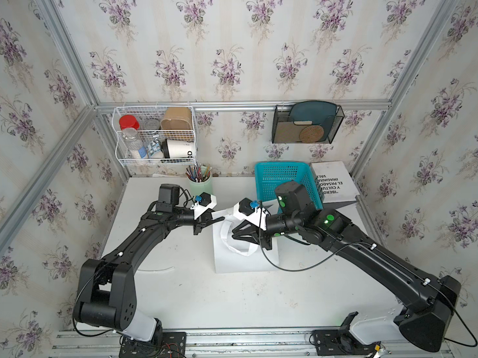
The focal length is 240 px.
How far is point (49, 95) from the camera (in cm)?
75.3
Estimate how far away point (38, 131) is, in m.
0.71
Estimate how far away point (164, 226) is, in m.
0.63
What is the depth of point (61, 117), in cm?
81.2
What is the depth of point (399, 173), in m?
0.98
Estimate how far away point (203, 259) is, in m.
0.93
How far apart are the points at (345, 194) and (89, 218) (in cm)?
108.2
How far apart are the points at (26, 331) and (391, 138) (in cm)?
143.0
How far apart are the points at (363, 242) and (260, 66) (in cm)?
72.9
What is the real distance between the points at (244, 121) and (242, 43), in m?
0.31
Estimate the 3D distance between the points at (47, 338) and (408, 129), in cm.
143.4
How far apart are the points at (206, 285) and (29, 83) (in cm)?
84.0
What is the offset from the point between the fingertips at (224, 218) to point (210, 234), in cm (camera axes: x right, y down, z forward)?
-4.8, 5.6, 0.6
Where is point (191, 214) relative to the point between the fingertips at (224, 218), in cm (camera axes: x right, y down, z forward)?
-10.0, -1.7, -6.1
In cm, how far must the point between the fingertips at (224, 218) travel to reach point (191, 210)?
12.1
